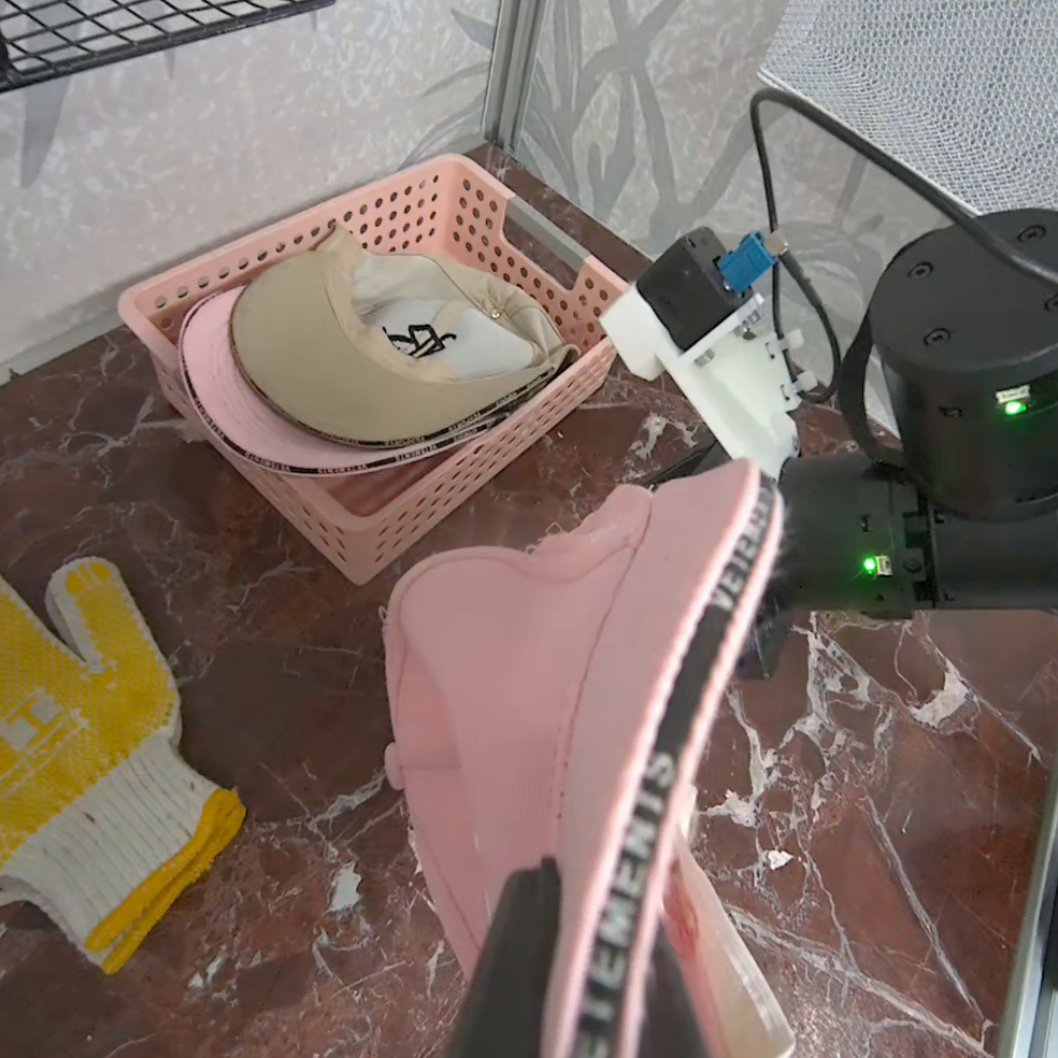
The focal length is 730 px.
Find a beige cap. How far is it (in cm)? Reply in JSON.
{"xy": [383, 345], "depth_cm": 47.1}
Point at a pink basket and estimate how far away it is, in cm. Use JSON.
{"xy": [441, 206], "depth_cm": 60.7}
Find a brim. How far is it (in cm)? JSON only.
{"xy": [254, 430], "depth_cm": 38.7}
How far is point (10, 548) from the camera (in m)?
0.414
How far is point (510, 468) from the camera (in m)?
0.540
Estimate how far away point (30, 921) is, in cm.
32.8
